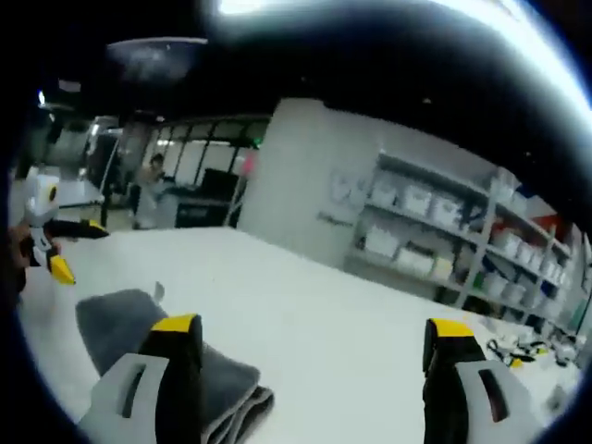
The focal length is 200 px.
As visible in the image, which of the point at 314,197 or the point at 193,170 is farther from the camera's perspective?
the point at 193,170

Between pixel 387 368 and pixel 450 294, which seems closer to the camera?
pixel 387 368

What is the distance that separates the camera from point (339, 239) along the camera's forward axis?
3.07 m

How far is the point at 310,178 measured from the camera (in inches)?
126.33

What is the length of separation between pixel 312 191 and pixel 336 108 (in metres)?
1.62

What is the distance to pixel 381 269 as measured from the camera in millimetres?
2801

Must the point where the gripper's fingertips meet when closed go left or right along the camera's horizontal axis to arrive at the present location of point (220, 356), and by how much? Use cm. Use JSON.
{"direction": "left", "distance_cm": 14.8}

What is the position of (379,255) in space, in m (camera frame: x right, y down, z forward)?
(0.890, 0.316, 2.332)

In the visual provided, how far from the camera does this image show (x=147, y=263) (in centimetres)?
43.5

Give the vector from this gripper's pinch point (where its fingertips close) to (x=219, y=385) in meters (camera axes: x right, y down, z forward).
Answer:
(-0.126, 0.145, 0.047)

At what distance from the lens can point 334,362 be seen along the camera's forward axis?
1.101 ft

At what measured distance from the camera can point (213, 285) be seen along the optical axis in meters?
0.49

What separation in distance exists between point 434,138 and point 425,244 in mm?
1784

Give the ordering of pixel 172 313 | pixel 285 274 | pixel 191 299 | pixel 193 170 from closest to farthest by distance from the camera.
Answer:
pixel 172 313
pixel 191 299
pixel 285 274
pixel 193 170

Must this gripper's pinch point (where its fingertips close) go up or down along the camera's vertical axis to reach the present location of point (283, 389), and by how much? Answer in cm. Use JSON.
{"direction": "down", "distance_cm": 20.0}

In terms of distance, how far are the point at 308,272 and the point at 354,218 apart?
227.7 cm

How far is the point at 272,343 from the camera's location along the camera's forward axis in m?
0.35

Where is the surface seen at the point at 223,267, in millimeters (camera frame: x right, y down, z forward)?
(-293, 128, 623)

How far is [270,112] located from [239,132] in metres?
0.91

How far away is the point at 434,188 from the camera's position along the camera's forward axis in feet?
8.10

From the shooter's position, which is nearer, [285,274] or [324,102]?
[285,274]

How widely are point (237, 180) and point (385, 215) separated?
9.250 feet

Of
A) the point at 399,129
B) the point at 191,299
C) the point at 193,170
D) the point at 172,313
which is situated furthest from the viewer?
the point at 193,170

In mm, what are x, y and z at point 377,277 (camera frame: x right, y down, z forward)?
(1062, 713, 2822)

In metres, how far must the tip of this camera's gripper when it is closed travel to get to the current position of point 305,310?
0.43

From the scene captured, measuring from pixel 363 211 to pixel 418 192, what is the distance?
3.242 feet

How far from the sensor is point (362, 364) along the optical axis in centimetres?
33.8
